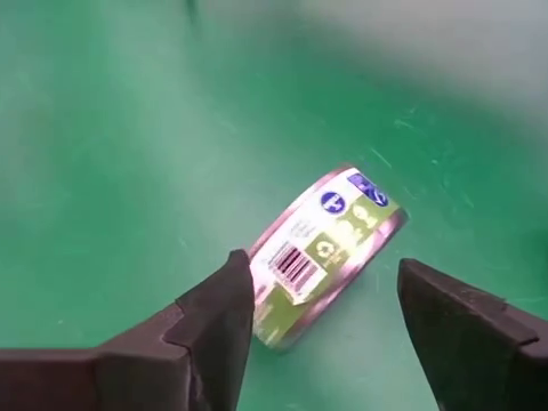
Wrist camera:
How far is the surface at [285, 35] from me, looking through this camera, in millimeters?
302 mm, roughly.
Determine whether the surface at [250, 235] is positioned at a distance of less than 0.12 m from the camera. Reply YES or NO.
NO
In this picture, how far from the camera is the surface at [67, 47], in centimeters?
Around 28.3 cm.
